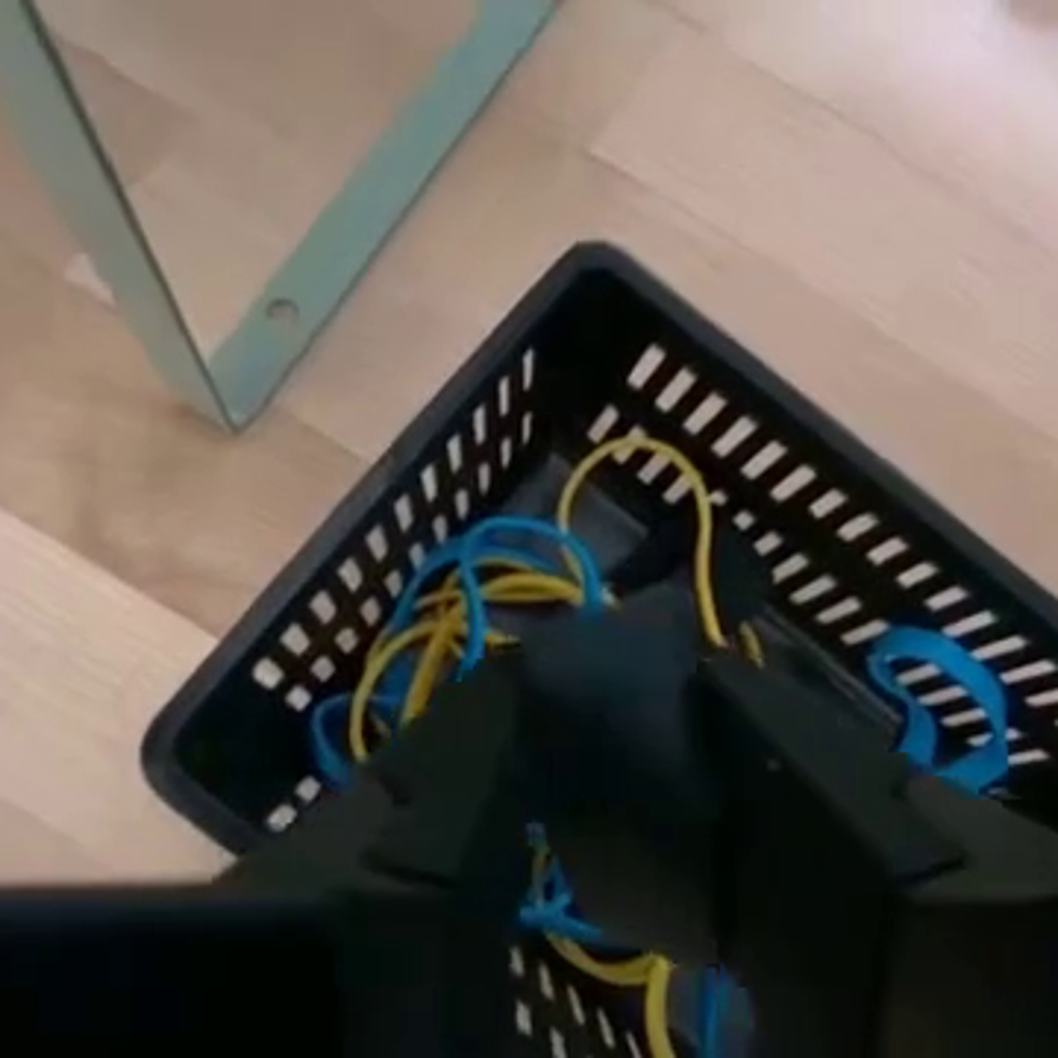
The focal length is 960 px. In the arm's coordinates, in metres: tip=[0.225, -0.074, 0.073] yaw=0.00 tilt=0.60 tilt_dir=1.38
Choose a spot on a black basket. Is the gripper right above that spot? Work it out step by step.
Black basket: at (606, 362)
Spot straight below the gripper: (620, 687)
Error right in the image ≈ 0.011 m
Error up in the image ≈ 0.064 m
Image right, in the arm's axes = (cos(yaw), sin(yaw)) = (cos(0.00), sin(0.00)) = (1.000, 0.000)
Image up, in the arm's axes = (-sin(yaw), cos(yaw)) = (0.000, 1.000)
Move = error right × image right + error up × image up = 0.011 × (1.000, 0.000) + 0.064 × (0.000, 1.000) = (0.011, 0.064) m
New position = tip + move = (0.225, -0.074) + (0.011, 0.064) = (0.236, -0.010) m
Length of the move = √(0.011² + 0.064²) = 0.065 m
Lined up (within 0.02 m)? 0.065 ≥ 0.02, so no
